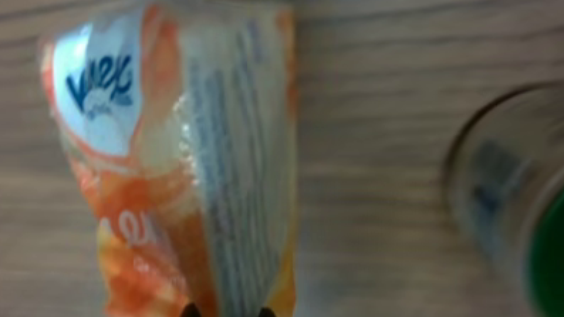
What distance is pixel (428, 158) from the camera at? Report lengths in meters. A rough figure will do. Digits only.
0.18
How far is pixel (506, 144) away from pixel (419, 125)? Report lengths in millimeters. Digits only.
36
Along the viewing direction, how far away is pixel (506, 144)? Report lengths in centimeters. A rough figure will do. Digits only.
15
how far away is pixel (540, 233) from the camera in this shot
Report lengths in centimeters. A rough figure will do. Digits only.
12
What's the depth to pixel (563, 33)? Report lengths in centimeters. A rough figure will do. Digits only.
17
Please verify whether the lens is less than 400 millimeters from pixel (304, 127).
yes
